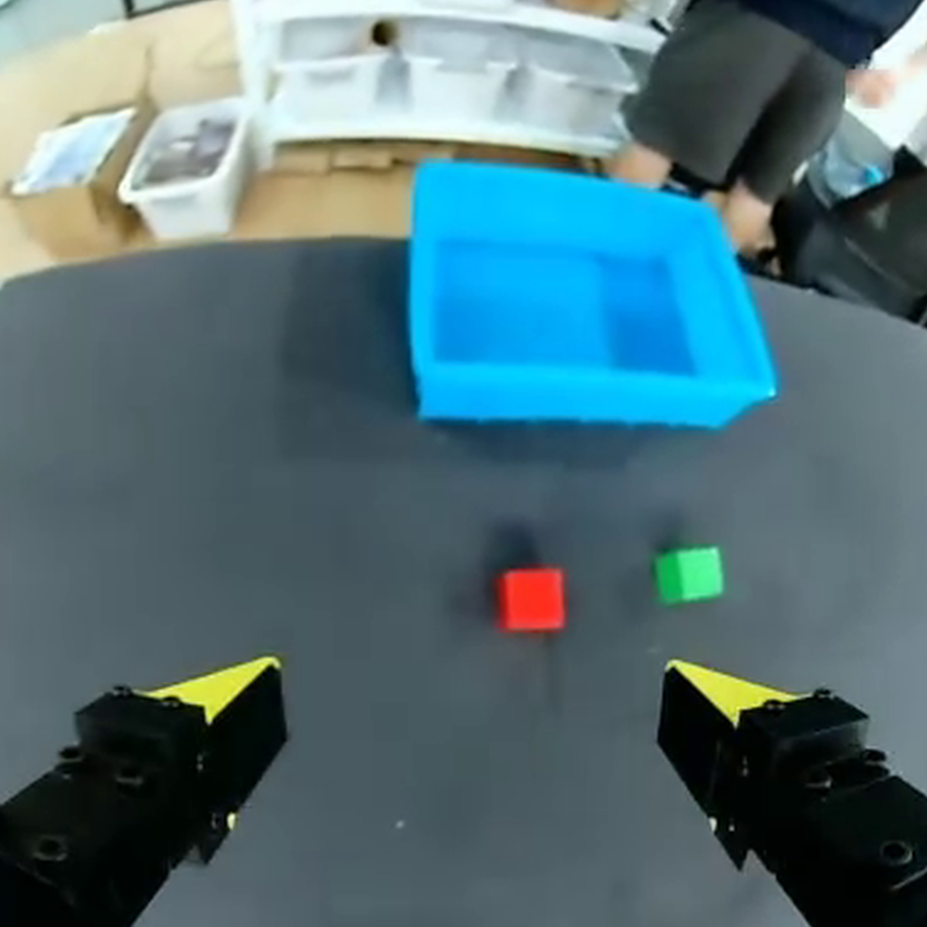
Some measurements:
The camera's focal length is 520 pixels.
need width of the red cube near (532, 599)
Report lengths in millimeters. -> 38 millimeters
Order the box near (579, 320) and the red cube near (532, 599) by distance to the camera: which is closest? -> the red cube
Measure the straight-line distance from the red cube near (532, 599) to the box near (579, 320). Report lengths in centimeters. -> 20.7 centimeters
